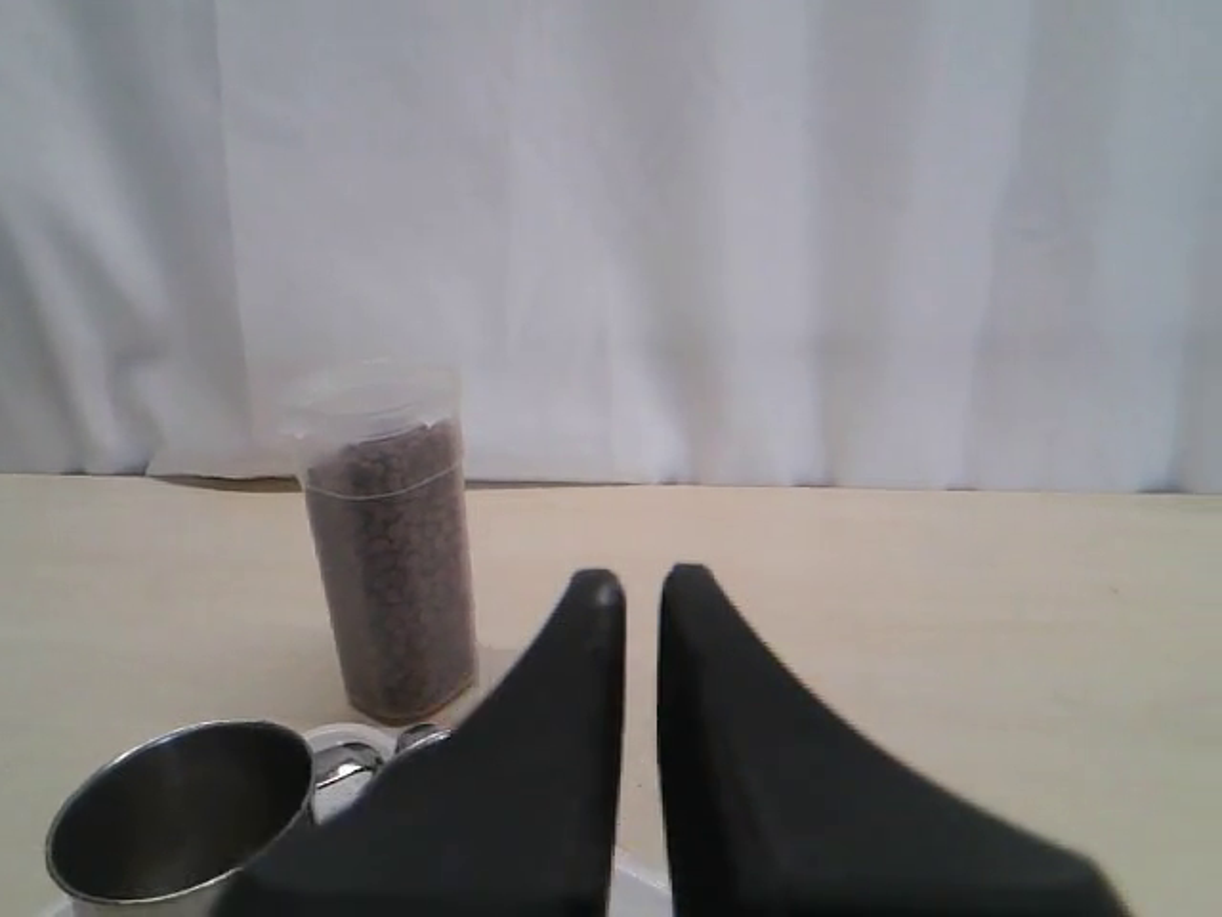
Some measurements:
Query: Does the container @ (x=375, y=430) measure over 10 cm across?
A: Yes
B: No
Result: B
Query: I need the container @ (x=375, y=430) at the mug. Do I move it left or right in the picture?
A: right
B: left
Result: B
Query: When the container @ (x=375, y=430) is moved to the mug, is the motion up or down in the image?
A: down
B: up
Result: A
